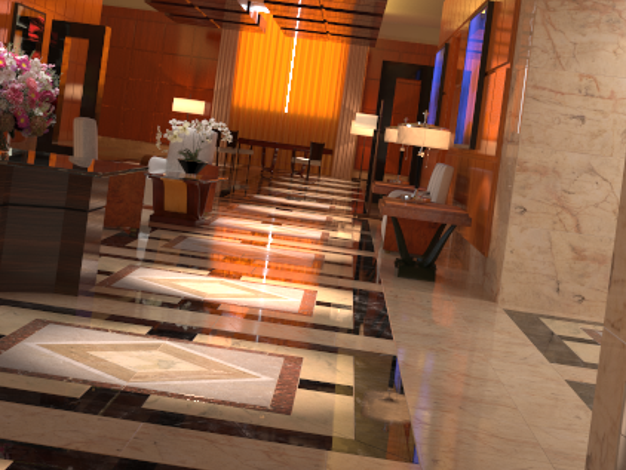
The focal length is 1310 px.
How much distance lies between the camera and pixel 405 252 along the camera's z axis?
36.4 ft

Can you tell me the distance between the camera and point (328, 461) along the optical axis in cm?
456

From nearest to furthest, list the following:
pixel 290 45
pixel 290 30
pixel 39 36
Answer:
pixel 39 36 < pixel 290 30 < pixel 290 45

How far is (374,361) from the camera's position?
672cm

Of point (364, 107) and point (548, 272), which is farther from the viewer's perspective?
point (364, 107)

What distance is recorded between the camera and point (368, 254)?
12777 mm

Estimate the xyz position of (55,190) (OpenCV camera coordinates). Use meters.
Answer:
(-1.46, -0.25, 7.37)

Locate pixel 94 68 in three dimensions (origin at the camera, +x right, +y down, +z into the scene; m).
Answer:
(-3.89, -2.94, 23.02)

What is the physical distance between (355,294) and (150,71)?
26005 mm

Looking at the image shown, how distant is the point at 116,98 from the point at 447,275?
2409 cm

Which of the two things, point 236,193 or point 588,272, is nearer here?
point 588,272

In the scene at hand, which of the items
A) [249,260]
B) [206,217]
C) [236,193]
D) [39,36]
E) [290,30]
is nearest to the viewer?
[249,260]

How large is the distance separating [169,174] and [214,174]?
68.1 inches

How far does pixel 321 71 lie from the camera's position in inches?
1350

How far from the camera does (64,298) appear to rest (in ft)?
24.0

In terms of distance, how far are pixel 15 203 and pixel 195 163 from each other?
6.16 meters

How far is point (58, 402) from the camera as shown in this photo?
15.9 feet

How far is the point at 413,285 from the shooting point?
10526mm

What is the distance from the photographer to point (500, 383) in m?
6.60

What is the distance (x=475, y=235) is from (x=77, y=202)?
17.1 feet

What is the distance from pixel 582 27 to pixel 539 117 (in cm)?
75

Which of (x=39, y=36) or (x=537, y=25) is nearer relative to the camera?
(x=537, y=25)

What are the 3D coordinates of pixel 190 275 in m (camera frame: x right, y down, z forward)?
(-0.86, 0.28, 9.21)
